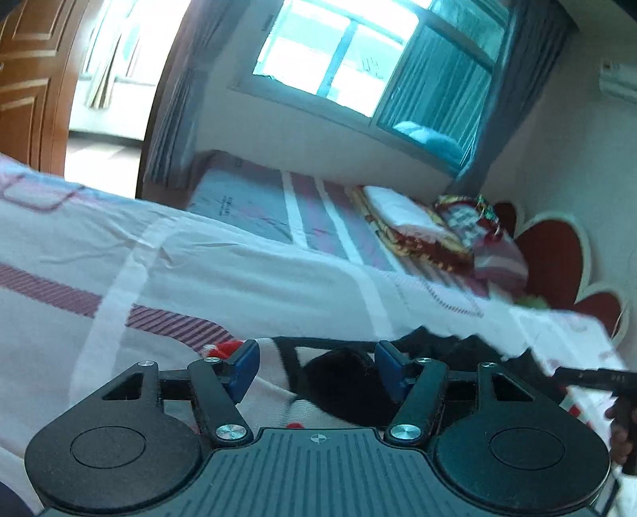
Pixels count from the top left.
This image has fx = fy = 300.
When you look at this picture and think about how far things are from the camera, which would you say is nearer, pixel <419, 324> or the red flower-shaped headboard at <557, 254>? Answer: pixel <419, 324>
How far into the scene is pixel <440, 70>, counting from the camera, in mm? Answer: 1652
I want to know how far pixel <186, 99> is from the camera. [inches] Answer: 47.3
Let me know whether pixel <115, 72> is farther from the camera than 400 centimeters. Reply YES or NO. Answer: NO
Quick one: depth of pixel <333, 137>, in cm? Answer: 166.1
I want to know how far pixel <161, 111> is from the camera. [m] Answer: 1.232
